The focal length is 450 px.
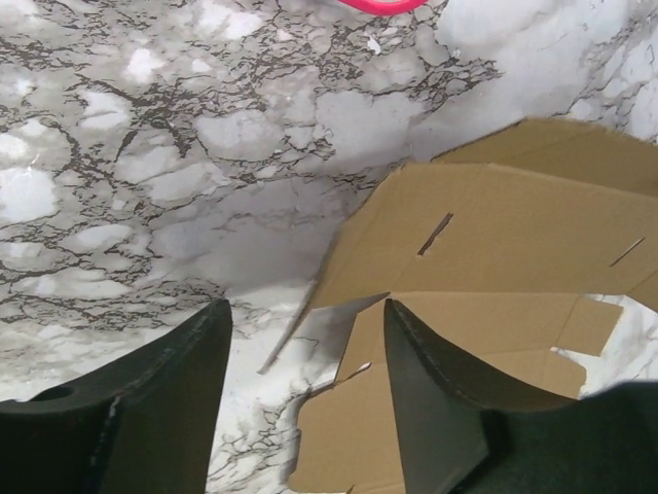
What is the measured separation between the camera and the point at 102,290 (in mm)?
191

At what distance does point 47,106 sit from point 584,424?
0.642 feet

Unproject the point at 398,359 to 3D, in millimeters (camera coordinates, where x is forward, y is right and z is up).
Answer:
(120, 19, -30)

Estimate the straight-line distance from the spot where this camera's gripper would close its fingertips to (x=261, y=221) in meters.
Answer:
0.08

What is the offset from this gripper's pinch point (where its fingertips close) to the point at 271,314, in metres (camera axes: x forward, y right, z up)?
(0.082, -0.022, -0.014)

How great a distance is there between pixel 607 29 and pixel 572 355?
0.810ft

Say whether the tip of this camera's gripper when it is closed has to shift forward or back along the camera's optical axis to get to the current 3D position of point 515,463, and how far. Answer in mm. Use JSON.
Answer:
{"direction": "back", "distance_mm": 95}

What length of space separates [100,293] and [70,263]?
0.02 m

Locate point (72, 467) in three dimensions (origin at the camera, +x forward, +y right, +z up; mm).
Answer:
(56, -33, -28)

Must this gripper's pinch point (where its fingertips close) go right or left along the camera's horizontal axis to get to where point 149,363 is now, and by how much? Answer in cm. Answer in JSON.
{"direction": "left", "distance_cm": 2.9}

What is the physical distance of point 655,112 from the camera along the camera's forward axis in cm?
35.0

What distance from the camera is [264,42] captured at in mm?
201

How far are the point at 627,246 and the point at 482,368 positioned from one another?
0.800 ft

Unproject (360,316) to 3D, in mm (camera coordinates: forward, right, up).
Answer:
(256, 18, -40)

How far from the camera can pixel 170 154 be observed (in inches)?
7.57

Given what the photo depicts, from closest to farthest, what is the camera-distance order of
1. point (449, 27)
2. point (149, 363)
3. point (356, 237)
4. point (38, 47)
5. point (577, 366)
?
point (149, 363) < point (38, 47) < point (356, 237) < point (449, 27) < point (577, 366)

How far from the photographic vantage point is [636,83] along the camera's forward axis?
0.33 m

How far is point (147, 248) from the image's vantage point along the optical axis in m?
0.20

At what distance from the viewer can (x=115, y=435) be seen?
0.07 meters

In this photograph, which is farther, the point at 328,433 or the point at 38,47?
the point at 328,433

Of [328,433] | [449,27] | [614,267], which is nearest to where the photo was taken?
[449,27]

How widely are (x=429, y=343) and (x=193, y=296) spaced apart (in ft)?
0.45

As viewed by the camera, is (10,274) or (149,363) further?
(10,274)

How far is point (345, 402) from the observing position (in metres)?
0.27

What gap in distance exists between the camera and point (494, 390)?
0.243ft

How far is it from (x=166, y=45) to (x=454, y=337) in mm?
234

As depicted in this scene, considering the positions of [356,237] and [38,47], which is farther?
[356,237]
